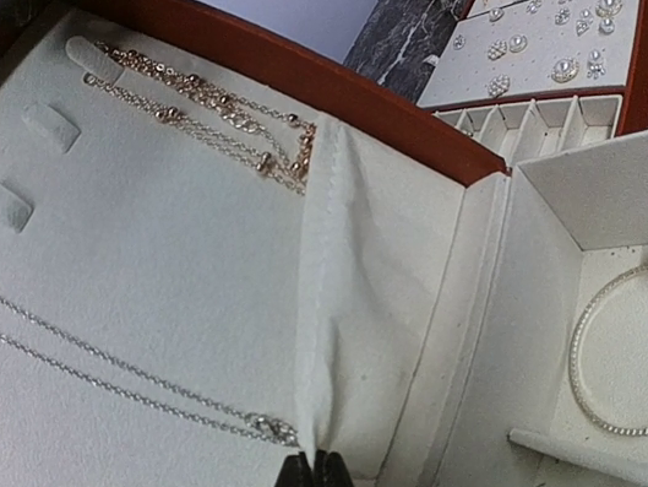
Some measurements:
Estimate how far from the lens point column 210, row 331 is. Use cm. Looks like 10 centimetres.
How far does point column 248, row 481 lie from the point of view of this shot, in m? Depth: 0.09 metres.
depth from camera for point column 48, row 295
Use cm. Point column 48, row 295 sits about 9 centimetres away.
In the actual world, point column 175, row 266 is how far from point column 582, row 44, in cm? Approximately 21 centimetres.
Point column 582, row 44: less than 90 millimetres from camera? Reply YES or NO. NO
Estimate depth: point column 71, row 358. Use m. 0.09 metres, roughly.
